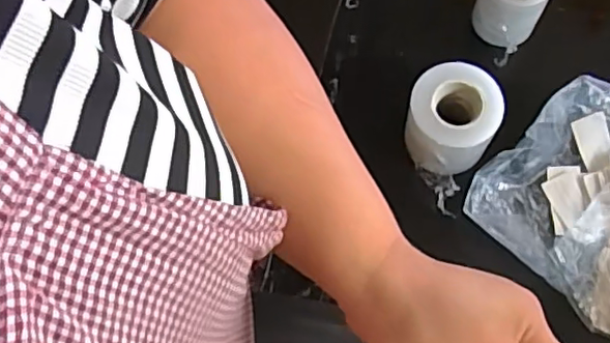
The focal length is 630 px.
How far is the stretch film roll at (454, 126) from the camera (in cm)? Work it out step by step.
Edges: (452, 62), (452, 177)
Physical size ≈ 8.3 cm
Size in pixels = 177 - 62 = 115 px
Depth = focal length × physical size / size in pixels = 630 × 8.3 / 115 = 45.5 cm
